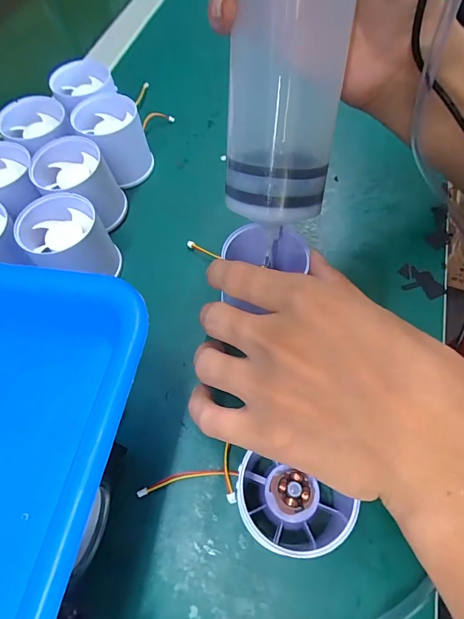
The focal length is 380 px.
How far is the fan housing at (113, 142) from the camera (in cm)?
31.3
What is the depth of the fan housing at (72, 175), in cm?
28.4
